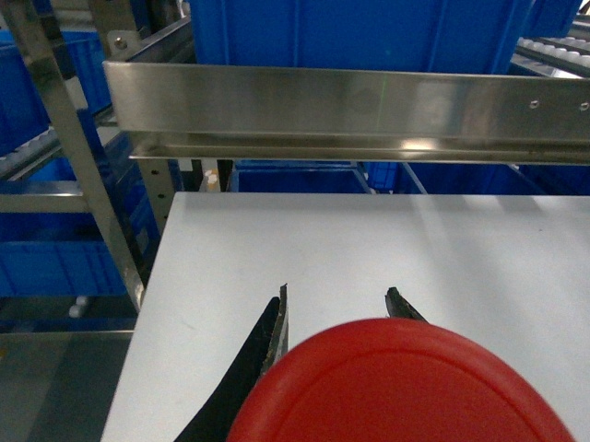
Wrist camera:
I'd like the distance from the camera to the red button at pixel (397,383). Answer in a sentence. The distance between the lens and the red button at pixel (397,383) is 6.2 cm.
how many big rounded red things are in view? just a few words just one
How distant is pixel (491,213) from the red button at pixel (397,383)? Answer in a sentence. The distance of the red button at pixel (397,383) from pixel (491,213) is about 48.1 cm.
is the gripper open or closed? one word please open
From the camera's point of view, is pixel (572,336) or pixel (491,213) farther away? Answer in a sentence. Between pixel (491,213) and pixel (572,336), the object deeper in the scene is pixel (491,213).
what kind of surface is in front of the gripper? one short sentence it's a plain white tabletop.
